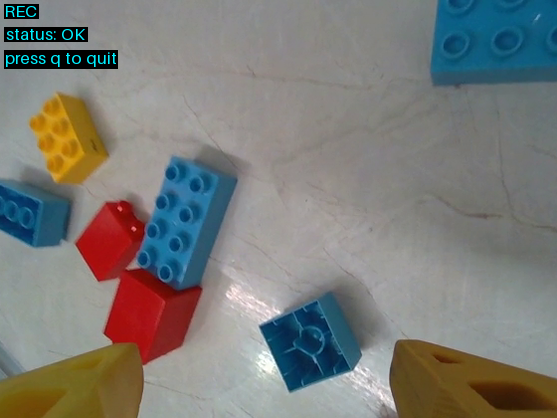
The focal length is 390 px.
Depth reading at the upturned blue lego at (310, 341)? 176 millimetres or so.
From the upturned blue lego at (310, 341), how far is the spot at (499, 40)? 139 millimetres or so.
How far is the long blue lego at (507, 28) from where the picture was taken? That's 137 millimetres.
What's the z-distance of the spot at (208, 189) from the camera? That's 192 millimetres.
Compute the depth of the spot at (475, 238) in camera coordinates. It's 162 millimetres away.
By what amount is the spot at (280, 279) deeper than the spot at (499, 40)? Depth difference is 54 millimetres.
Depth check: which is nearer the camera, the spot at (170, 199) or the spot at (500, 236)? It's the spot at (500, 236).
